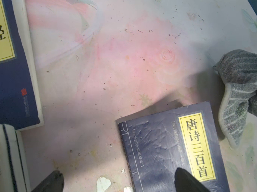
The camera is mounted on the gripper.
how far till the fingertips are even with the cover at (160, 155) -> Roughly 0.056 m.
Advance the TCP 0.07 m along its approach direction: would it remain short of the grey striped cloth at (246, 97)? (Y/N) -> Y.
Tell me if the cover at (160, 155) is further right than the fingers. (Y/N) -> Y.
